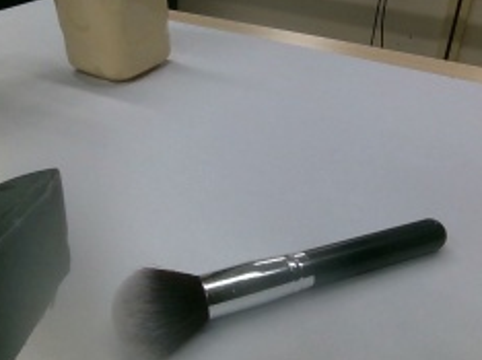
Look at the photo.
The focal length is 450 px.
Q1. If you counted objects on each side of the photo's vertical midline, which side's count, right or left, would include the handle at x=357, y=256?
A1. right

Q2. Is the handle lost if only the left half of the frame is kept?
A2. yes

